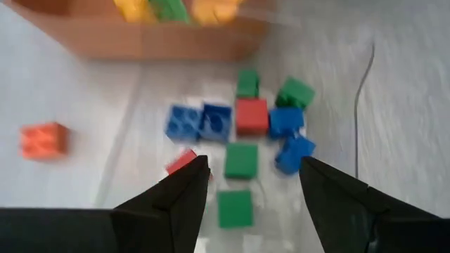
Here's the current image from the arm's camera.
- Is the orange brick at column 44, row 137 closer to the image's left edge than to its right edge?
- Yes
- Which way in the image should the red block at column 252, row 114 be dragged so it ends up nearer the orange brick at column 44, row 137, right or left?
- Left
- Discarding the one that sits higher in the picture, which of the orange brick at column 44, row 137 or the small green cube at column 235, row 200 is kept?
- The small green cube
